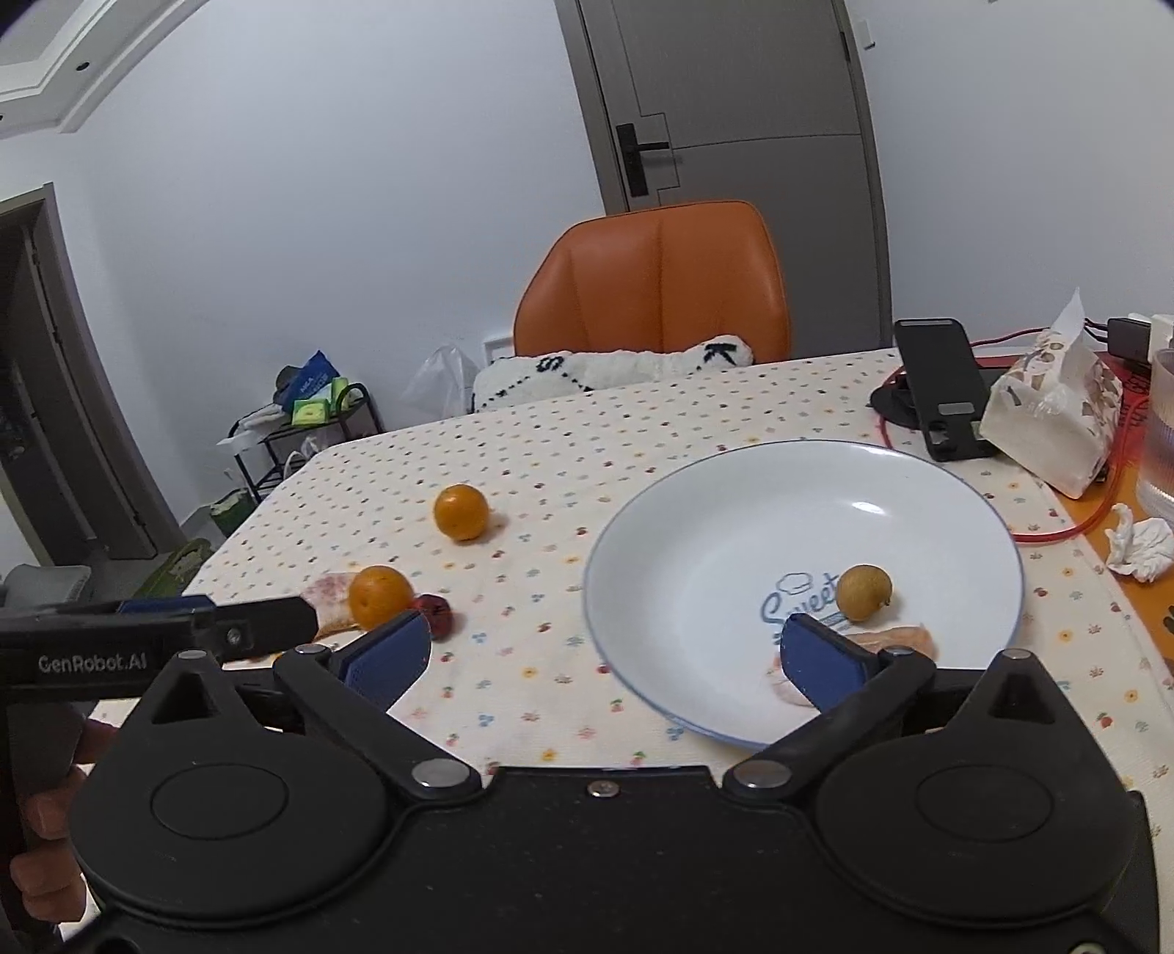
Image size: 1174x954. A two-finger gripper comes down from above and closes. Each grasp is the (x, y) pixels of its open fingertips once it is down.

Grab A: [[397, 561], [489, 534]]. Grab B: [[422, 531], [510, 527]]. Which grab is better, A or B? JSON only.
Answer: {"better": "B", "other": "slips"}

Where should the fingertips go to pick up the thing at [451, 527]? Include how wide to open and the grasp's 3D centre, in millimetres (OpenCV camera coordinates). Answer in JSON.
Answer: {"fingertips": [[434, 532], [500, 518]], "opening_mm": 50, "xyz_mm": [-96, 28, 375]}

